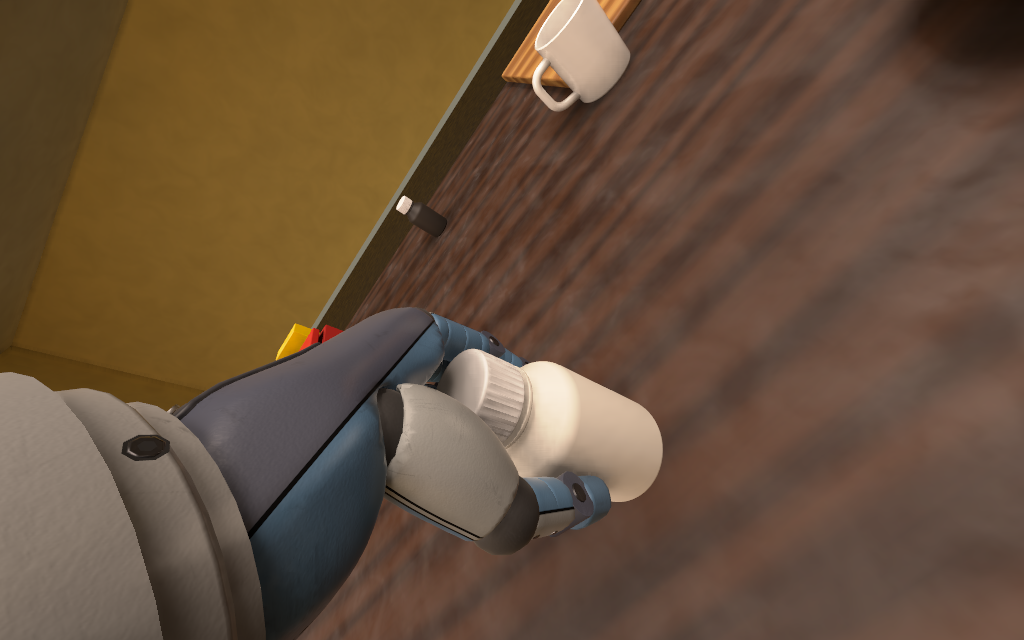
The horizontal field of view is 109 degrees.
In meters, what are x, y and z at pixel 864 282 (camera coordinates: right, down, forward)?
(0.192, -0.020, 0.201)

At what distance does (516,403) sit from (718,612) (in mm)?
182

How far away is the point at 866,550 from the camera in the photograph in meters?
0.163

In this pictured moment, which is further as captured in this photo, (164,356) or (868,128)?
(164,356)

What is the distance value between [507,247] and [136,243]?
22.190 ft

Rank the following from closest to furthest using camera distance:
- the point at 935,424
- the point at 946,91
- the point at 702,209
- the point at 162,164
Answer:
the point at 935,424
the point at 946,91
the point at 702,209
the point at 162,164

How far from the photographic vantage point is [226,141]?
15.367ft

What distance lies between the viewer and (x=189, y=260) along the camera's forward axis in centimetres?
525.6

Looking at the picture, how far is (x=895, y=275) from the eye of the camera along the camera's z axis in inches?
7.60

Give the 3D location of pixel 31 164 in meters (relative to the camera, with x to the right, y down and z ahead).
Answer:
(-4.801, -1.554, 3.697)

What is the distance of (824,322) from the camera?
0.208 metres

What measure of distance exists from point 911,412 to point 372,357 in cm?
23.4

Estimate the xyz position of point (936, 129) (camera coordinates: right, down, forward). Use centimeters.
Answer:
(23.5, -10.5, 20.5)

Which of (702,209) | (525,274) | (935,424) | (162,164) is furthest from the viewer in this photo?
(162,164)

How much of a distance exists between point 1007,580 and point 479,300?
455 mm

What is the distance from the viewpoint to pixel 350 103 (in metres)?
4.884

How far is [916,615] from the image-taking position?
14.7cm

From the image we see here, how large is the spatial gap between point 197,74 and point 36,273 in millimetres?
3398

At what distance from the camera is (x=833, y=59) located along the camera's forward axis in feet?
0.872

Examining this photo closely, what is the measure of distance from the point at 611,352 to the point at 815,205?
0.544 ft

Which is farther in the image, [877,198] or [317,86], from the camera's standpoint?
[317,86]

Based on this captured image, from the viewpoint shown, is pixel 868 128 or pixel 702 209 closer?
pixel 868 128

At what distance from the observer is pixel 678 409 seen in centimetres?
24.9
